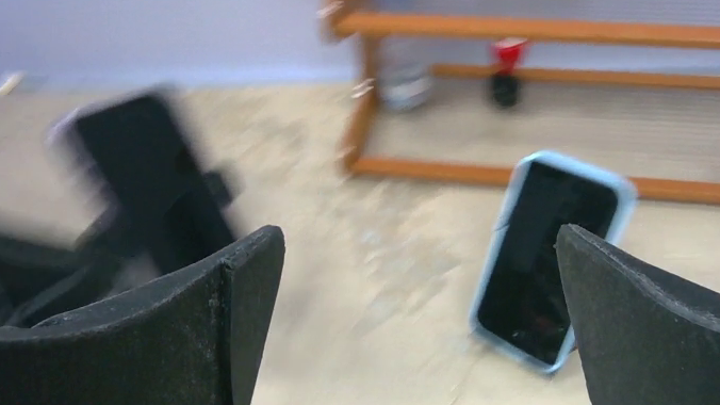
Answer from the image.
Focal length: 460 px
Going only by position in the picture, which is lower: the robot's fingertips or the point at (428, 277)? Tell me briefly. In the picture, the point at (428, 277) appears lower than the robot's fingertips.
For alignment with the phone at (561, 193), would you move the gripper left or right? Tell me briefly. The phone at (561, 193) is positioned to the gripper's right.
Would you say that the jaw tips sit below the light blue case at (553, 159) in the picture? Yes.
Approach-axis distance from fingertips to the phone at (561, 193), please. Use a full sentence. In the pointing direction, the distance still to close between the jaws and the phone at (561, 193) is 10.6cm.
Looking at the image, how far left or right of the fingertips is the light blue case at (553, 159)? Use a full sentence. The off-center distance of the light blue case from the gripper centerline is 8.7cm to the right.
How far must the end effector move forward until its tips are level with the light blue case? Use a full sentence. The along-axis distance from the fingertips to the light blue case works out to 12.5cm.
